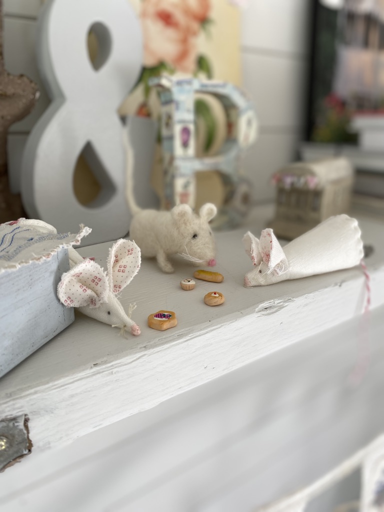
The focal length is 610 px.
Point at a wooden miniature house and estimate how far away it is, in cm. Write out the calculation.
Pixel: (311, 195)
Edge pixels: (271, 227), (349, 162)
Span in the image = √((349 - 271)² + (227 - 162)²) = 102 px
Real span ≈ 9.1 cm
Distance = focal length × real span / span in the image = 610 × 9.1 / 102 = 54.4 cm
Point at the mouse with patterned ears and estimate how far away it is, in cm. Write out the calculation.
Pixel: (102, 285)
Edge pixels: (90, 316), (121, 238)
Span in the image = √((121 - 90)² + (316 - 238)²) = 84 px
Real span ≈ 5.0 cm
Distance = focal length × real span / span in the image = 610 × 5.0 / 84 = 36.3 cm
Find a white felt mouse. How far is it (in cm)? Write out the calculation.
Pixel: (170, 228)
Edge pixels: (123, 130), (213, 265)
Span in the image = √((213 - 123)² + (265 - 130)²) = 162 px
Real span ≈ 11.0 cm
Distance = focal length × real span / span in the image = 610 × 11.0 / 162 = 41.4 cm
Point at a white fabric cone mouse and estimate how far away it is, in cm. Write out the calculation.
Pixel: (304, 252)
Edge pixels: (246, 275), (360, 239)
Span in the image = √((360 - 246)² + (275 - 239)²) = 120 px
Real span ≈ 8.4 cm
Distance = focal length × real span / span in the image = 610 × 8.4 / 120 = 42.7 cm
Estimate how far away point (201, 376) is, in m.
0.389
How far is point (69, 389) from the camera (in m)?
0.335
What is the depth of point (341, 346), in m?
0.697
